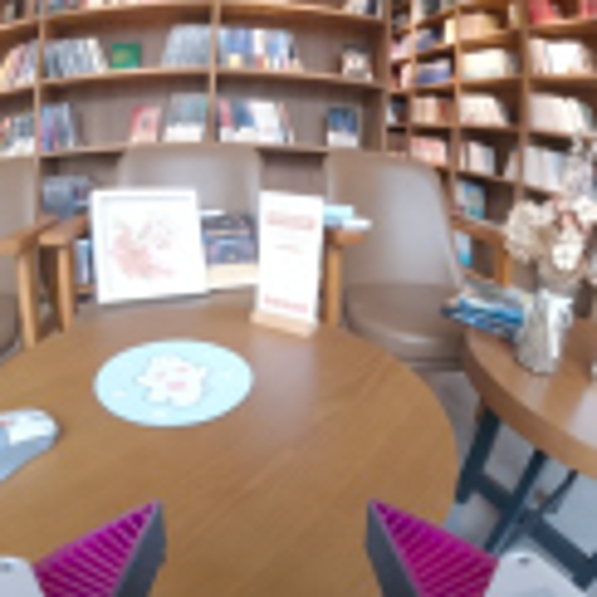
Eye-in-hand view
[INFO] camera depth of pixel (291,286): 67.1 cm
